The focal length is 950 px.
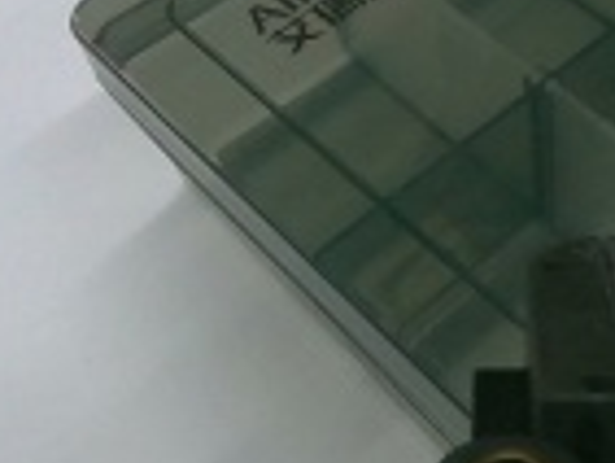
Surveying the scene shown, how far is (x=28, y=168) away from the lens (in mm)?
224

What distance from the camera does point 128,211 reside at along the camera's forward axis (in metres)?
0.211

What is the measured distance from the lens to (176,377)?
0.187 meters

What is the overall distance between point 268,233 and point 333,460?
0.044 metres

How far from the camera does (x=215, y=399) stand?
18.2cm

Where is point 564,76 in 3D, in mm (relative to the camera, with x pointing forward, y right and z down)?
(199, 55, -34)

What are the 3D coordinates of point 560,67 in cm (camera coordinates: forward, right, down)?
(20.2, 5.5, -3.6)

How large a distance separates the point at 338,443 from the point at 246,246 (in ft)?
0.157

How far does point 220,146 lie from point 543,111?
5.4cm

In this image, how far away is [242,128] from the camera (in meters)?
0.166

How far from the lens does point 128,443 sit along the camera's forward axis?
0.596 ft

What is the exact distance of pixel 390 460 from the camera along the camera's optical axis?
16.7cm

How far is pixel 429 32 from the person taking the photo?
0.172 metres

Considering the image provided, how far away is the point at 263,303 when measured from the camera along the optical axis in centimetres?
19.1

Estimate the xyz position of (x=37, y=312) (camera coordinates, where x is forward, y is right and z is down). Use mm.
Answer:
(202, -51, 16)
